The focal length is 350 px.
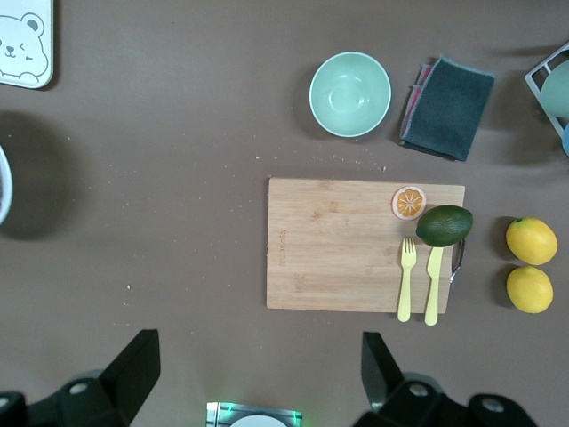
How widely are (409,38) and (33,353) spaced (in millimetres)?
895

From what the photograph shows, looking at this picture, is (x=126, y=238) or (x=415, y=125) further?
(x=126, y=238)

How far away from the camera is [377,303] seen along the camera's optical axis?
0.623 meters

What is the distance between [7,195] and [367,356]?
0.639 metres

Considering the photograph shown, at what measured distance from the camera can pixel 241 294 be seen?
0.638 m

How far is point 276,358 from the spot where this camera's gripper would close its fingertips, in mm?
552

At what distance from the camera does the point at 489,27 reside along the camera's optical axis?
0.527m

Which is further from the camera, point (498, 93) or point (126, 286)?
point (126, 286)

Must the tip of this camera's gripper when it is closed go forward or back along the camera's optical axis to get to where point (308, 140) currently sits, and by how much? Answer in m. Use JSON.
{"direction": "forward", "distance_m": 0.407}

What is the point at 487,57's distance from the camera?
0.537 metres

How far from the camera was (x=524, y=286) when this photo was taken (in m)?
0.579

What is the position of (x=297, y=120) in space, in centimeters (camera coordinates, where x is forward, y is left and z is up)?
(56.4, -1.7, 15.5)

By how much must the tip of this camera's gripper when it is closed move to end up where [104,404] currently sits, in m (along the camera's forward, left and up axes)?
(-0.063, 0.043, 0.004)

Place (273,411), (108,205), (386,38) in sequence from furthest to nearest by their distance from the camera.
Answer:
1. (273,411)
2. (108,205)
3. (386,38)

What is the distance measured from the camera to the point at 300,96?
55.5 centimetres

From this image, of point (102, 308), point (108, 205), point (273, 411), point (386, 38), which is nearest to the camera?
point (386, 38)

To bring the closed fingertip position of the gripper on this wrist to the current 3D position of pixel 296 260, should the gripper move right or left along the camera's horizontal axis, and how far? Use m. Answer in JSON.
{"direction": "right", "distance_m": 0.028}

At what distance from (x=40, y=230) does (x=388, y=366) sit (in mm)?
688

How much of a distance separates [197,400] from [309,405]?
229mm

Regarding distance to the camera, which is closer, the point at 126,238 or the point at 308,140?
the point at 308,140

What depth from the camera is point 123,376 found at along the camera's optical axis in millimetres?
116

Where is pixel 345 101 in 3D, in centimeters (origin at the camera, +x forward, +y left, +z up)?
(54.1, -9.2, 17.8)

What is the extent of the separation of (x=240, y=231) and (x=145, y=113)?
253 millimetres

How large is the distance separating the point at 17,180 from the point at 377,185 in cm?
62.0

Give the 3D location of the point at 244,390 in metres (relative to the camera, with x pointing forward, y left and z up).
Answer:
(0.689, 0.086, -0.352)

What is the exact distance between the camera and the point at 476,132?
0.564 meters

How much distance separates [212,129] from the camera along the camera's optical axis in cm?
56.9
